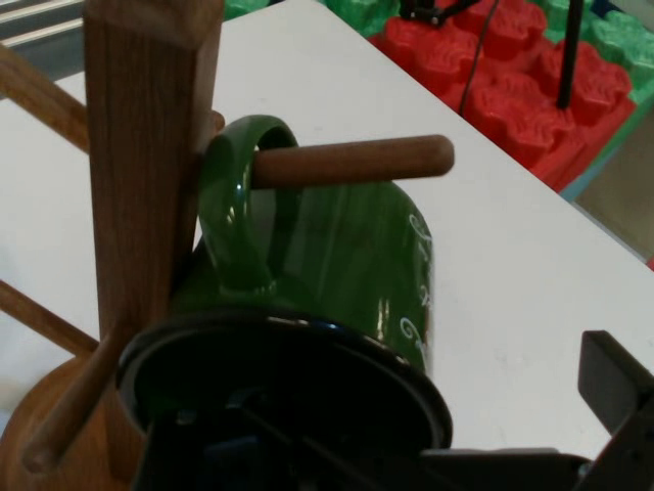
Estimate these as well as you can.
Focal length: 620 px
Prompt: Where along the depth axis is the upright post at (142, 153), counting from the camera?
1: 13.6 in
2: 8.6 in
3: 5.4 in
4: 21.5 in
Response: 3

Prompt: Where along the depth axis is point (17, 219), counting from the camera?
1: 17.7 in
2: 9.7 in
Response: 1

Prompt: Where along the depth axis is point (570, 357), counting from the camera?
1: 10.8 in
2: 19.4 in
Response: 2

Prompt: Where along the depth axis is point (216, 225), counting from the camera?
1: 2.6 in
2: 5.6 in
Response: 2

Prompt: Where along the depth axis is point (101, 372), counting from the camera?
1: 7.0 in
2: 11.6 in
Response: 1

Prompt: Where along the depth axis is point (363, 129), counting from the camera?
1: 43.9 in
2: 81.8 in
3: 23.6 in
4: 12.6 in
Response: 3

